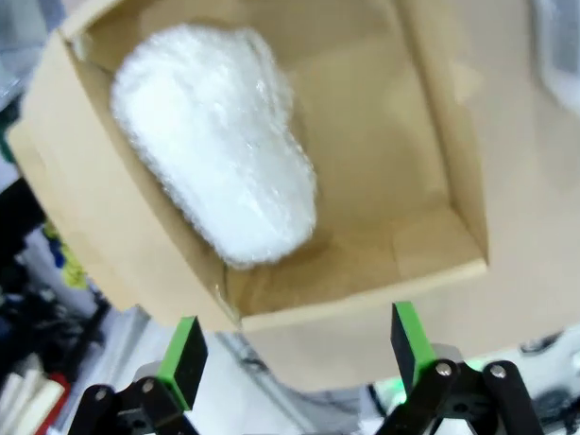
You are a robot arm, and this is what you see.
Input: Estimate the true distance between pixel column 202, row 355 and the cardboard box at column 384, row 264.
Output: 145 mm
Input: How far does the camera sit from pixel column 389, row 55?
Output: 211 mm
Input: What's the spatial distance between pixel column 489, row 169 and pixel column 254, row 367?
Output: 1786 mm
